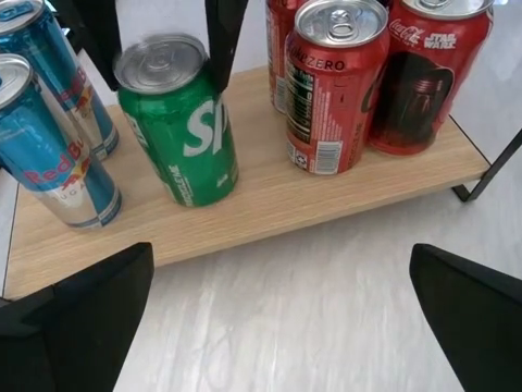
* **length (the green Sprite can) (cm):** 12
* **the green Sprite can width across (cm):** 6
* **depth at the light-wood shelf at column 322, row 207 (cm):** 28
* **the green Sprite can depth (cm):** 20
